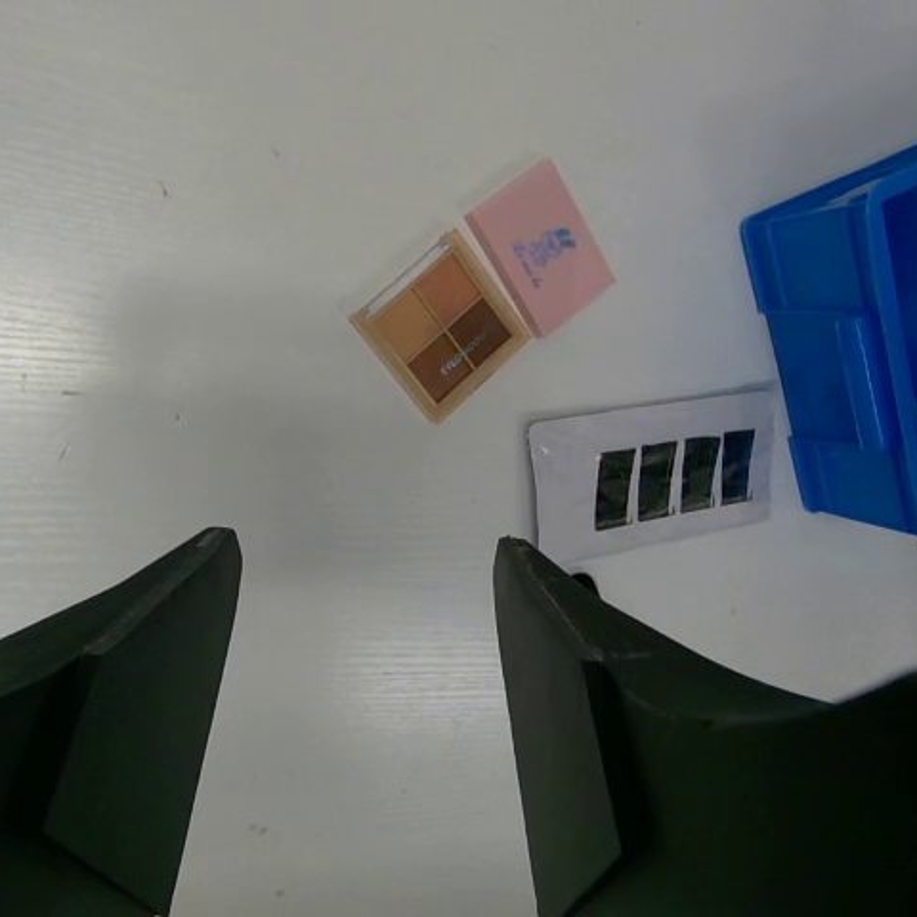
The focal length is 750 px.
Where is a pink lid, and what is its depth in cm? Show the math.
Pixel: (533, 234)
Edge pixels: (506, 186), (580, 311)
Size in pixels = sqrt((580 - 506)^2 + (311 - 186)^2) = 145 px
Real size ≈ 7.4 cm
Distance = focal length * real size / size in pixels = 750 * 7.4 / 145 = 38.3 cm
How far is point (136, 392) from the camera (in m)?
0.329
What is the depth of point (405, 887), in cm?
41.4
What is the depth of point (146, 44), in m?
0.310
